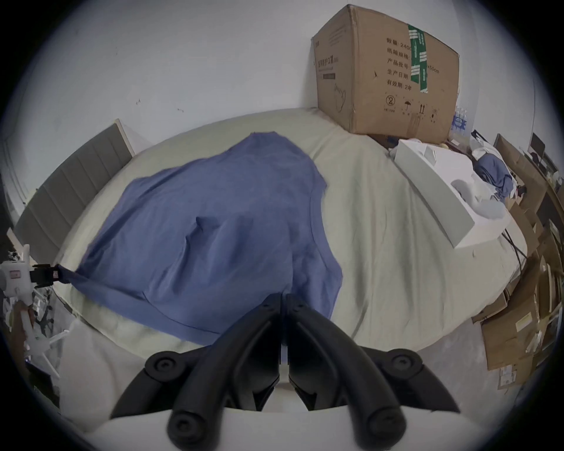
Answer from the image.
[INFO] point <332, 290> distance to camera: 17.5 cm
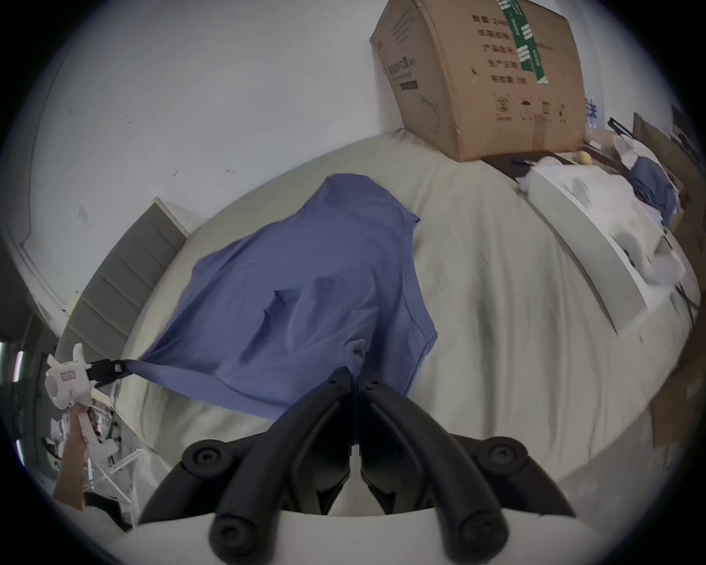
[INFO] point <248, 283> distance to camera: 36.7 cm
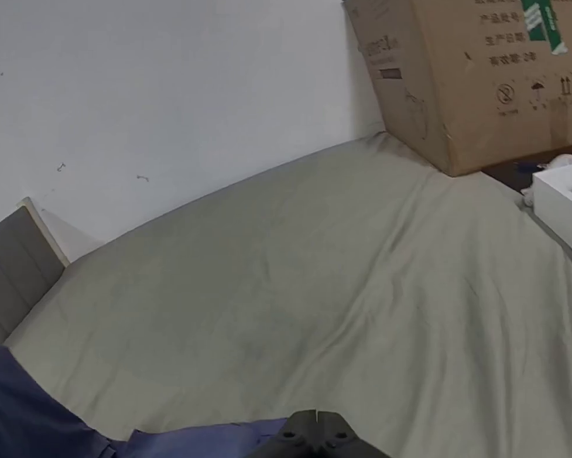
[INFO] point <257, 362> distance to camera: 35.9 cm
